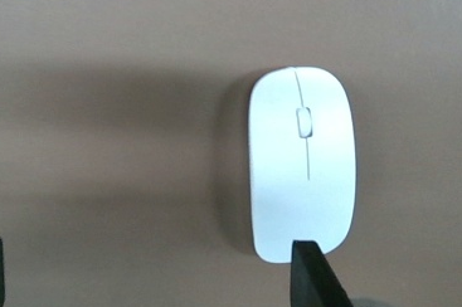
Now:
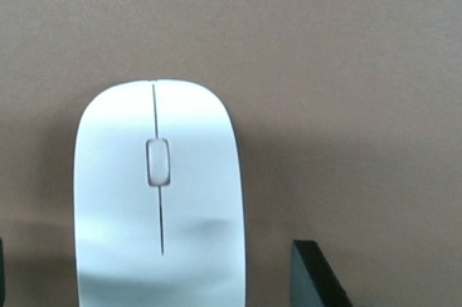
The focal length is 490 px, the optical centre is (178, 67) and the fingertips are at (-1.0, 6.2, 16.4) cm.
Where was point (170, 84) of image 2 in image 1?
[307, 71]
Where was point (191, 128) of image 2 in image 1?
[323, 100]
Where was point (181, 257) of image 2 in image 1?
[320, 181]
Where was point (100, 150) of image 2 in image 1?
[266, 116]
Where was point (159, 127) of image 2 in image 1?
[303, 100]
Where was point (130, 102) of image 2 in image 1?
[283, 84]
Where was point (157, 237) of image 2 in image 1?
[305, 169]
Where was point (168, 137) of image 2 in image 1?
[309, 106]
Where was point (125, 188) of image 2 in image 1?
[284, 139]
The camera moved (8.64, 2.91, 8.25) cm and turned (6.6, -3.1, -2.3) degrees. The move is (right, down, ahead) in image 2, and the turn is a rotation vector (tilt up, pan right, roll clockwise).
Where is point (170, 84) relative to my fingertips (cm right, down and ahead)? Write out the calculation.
In image 1: (307, 71)
Lens distortion: small
With the camera's turn undone = (307, 71) rotated by (-6.6, 3.1, 2.3) degrees = (336, 134)
Parallax in x = 336 - 170 = 166 px
Pixels from centre = 336 - 178 = 158 px
Depth = (focal length * move right - pixels from centre * move ahead) / parallax = (490 * 8.64 - 158 * 8.25) / 166 = (4233.6 - 1303.5) / 166 = 2930.1 / 166 = 17.7 cm
Right of the camera = (x - centre x) * depth / focal length = (170 - 178) * 17.7 / 490 = -0.3 cm
Down from the camera = (y - centre y) * depth / focal length = (84 - 67) * 17.7 / 490 = 0.6 cm
From the fingertips = (right, down, depth) - fingertips = (-0.3, 0.6, 17.7) - (-1.0, 6.2, 16.4) = (0.7, -5.6, 1.3) cm
Would the fingertips close on that exact spot? no
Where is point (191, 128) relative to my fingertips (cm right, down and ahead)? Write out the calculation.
In image 1: (323, 100)
Lens distortion: small
With the camera's turn undone = (323, 100) rotated by (-6.6, 3.1, 2.3) degrees = (352, 165)
Parallax in x = 352 - 191 = 161 px
Pixels from centre = 352 - 178 = 174 px
Depth = (focal length * move right - pixels from centre * move ahead) / parallax = (490 * 8.64 - 174 * 8.25) / 161 = (4233.6 - 1435.5) / 161 = 2798.1 / 161 = 17.4 cm
Right of the camera = (x - centre x) * depth / focal length = (191 - 178) * 17.4 / 490 = 0.5 cm
Down from the camera = (y - centre y) * depth / focal length = (128 - 67) * 17.4 / 490 = 2.2 cm
From the fingertips = (right, down, depth) - fingertips = (0.5, 2.2, 17.4) - (-1.0, 6.2, 16.4) = (1.5, -4.0, 1.0) cm
Would the fingertips close on that exact spot? no
